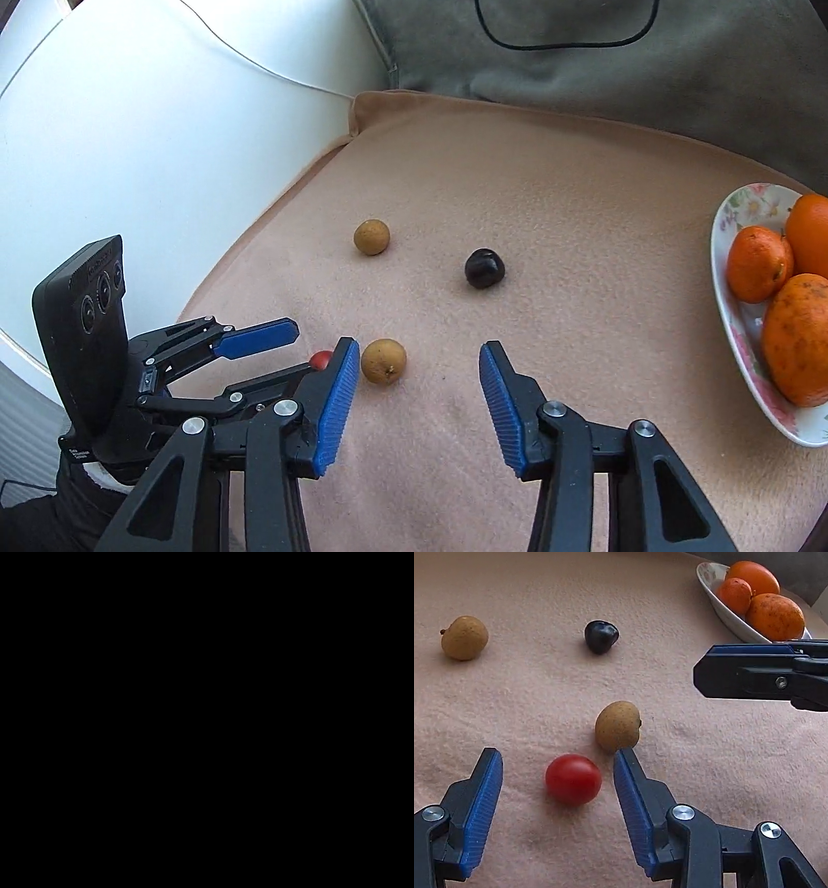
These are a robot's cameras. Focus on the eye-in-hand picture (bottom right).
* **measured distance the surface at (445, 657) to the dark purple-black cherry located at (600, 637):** 0.106 meters
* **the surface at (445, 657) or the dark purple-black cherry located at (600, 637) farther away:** the dark purple-black cherry located at (600, 637)
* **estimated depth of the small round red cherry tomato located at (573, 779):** 0.131 meters
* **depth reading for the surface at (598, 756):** 0.164 meters
